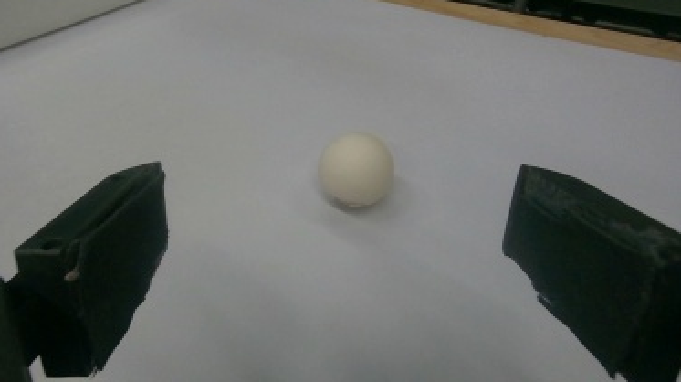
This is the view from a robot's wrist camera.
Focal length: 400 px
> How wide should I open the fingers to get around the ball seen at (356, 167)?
The ball seen at (356, 167): about 3.8 cm.
